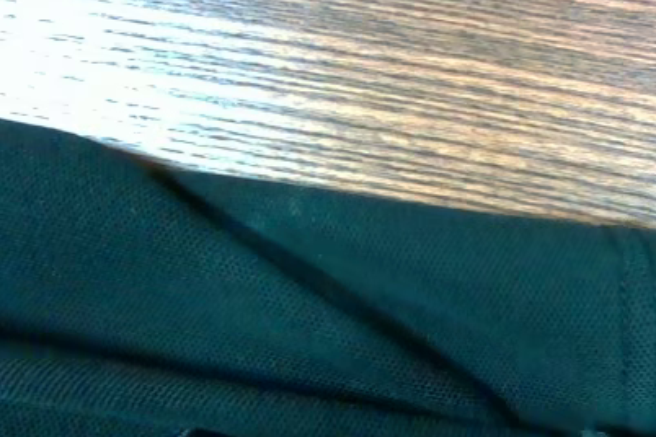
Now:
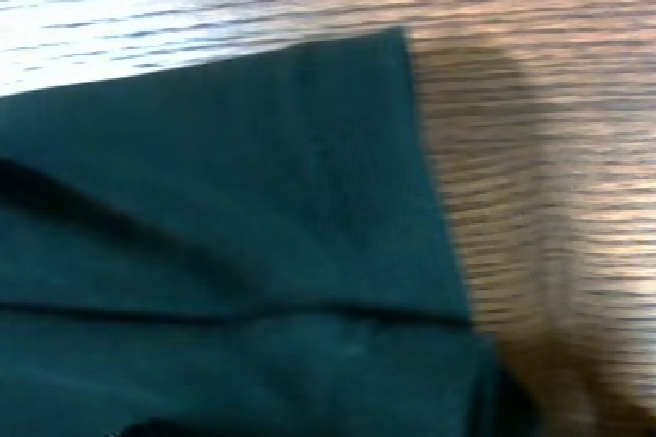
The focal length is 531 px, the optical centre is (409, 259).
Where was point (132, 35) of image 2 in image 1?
[416, 151]
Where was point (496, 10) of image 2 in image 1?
out of view
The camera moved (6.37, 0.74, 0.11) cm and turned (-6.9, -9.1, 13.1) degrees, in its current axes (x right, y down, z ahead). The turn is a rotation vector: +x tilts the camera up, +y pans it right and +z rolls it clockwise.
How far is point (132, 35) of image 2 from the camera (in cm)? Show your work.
In image 1: (416, 151)
Lens distortion: small
With the camera's turn undone = (416, 151) rotated by (6.9, 9.1, -13.1) degrees = (469, 73)
Shift in x = 469 - 132 = 337 px
Pixels from centre = 469 - 409 = 60 px
Depth = (focal length * move right - pixels from centre * move ahead) / shift = (531 * 6.37 - 60 * 0.11) / 337 = (3382.47 - 6.6) / 337 = 3375.87 / 337 = 10.0 cm
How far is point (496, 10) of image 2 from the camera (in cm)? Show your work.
In image 1: out of view, so can't triangulate
Estimated depth ≈ 8.8 cm
